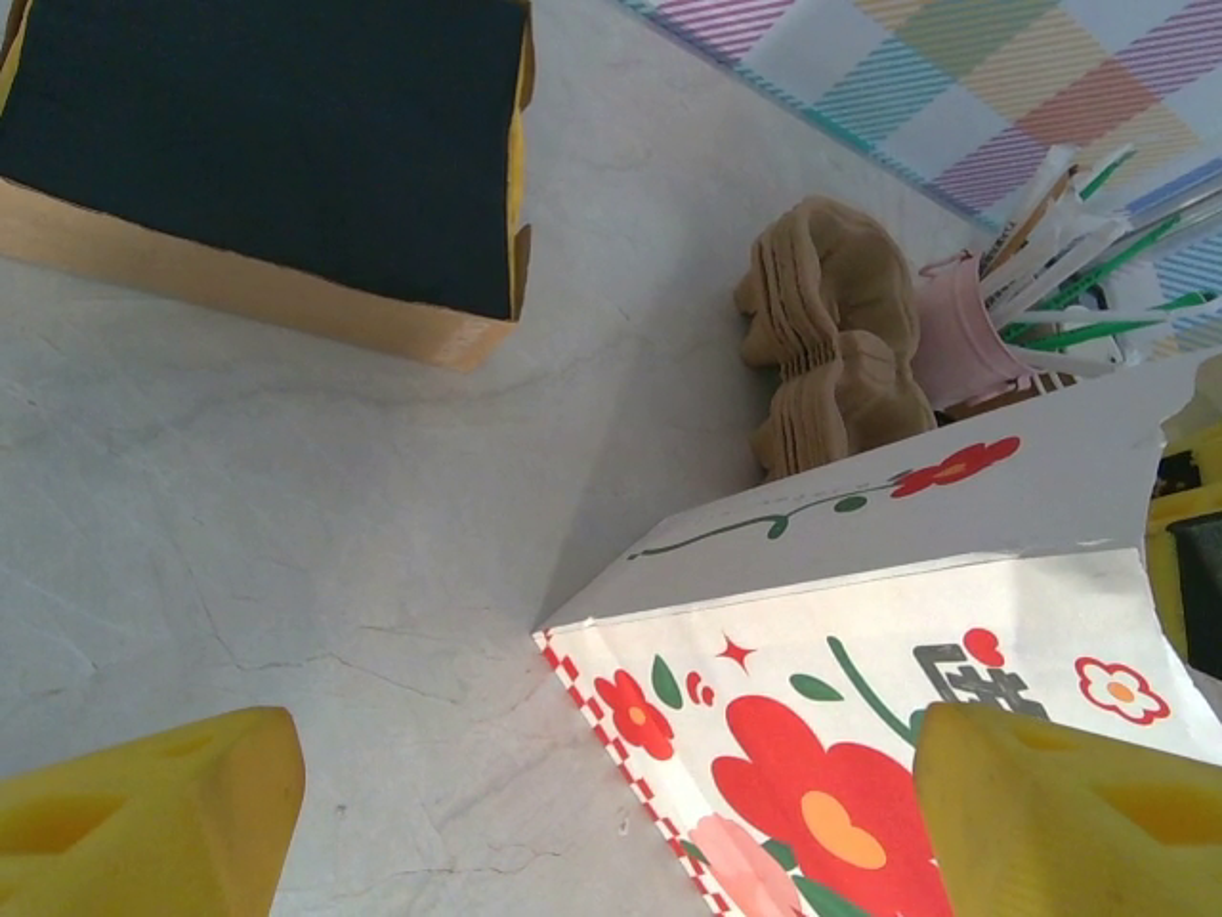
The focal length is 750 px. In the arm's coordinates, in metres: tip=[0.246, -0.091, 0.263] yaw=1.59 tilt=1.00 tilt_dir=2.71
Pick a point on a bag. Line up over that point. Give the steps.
Bag: at (862, 671)
Where the gripper would land: (237, 767)
Error right in the image ≈ 0.133 m
Error up in the image ≈ 0.024 m
Image right, in the arm's axes = (cos(yaw), sin(yaw)) = (cos(1.59), sin(1.59)) = (-0.019, 1.000)
Image up, in the arm's axes = (-sin(yaw), cos(yaw)) = (-1.000, -0.019)
Move = error right × image right + error up × image up = 0.133 × (-0.019, 1.000) + 0.024 × (-1.000, -0.019) = (-0.027, 0.133) m
New position = tip + move = (0.246, -0.091) + (-0.027, 0.133) = (0.219, 0.042) m
Distance to move = √((-0.027)² + 0.133²) = 0.136 m
Lined up before the move (within 0.02 m)? 0.136 ≥ 0.02, so no
